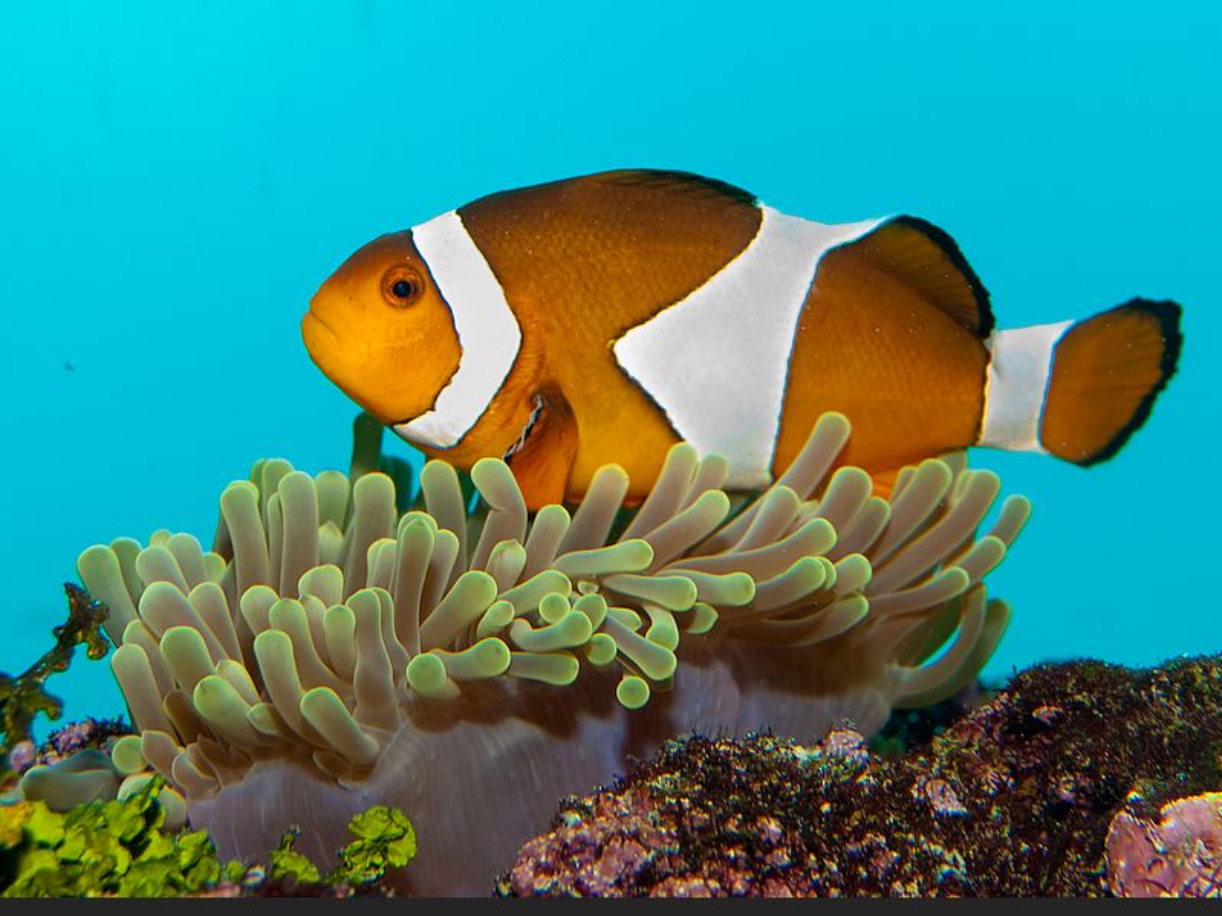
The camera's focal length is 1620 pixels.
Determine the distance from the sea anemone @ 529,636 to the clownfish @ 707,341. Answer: I get 1.4 in.
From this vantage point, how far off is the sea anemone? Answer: About 5.4 in.
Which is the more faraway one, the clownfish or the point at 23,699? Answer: It would be the clownfish.
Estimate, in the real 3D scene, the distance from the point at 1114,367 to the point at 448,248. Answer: Estimated: 2.6 in.
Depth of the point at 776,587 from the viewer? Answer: Close to 5.8 in.
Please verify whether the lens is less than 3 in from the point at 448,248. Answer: No
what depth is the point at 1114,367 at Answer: Around 6.2 in.
